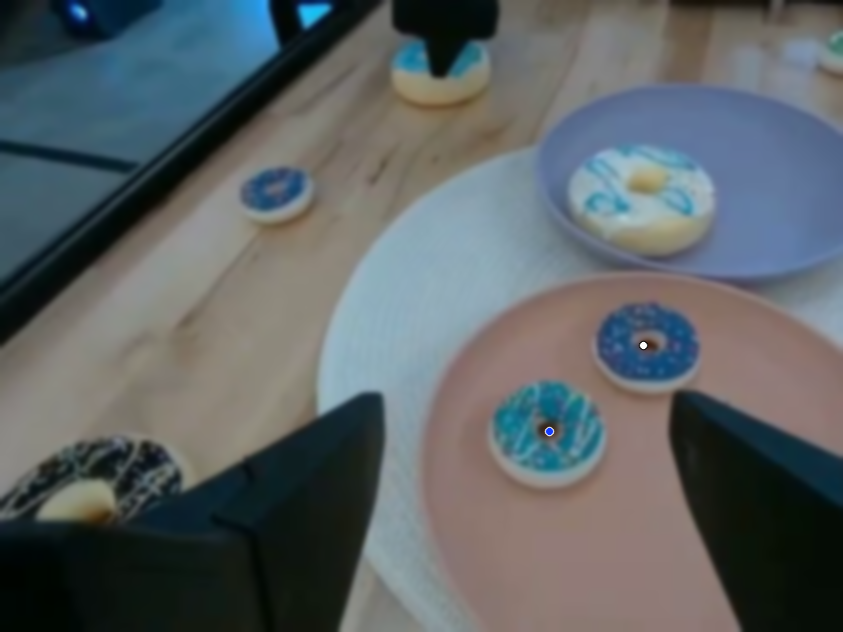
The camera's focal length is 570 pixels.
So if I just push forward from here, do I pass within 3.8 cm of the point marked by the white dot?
no
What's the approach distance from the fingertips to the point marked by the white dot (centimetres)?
15.4 cm
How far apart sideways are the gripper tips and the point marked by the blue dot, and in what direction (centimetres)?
right: 1.9 cm
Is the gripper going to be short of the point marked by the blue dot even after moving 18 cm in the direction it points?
no
